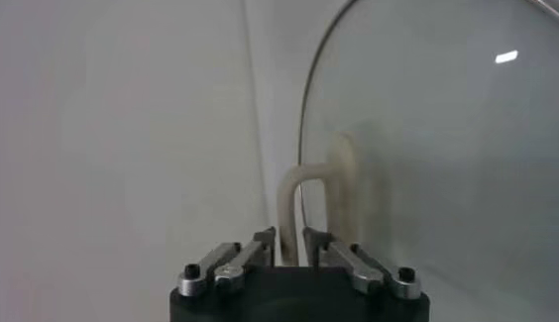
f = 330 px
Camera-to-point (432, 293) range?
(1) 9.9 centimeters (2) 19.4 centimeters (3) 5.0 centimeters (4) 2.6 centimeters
2

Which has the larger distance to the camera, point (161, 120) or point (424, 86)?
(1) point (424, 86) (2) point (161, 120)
2

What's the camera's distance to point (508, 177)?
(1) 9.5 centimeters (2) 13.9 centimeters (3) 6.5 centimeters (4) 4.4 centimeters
2

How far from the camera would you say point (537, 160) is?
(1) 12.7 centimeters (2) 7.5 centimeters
1

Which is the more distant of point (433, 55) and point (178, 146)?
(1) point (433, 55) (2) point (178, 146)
2

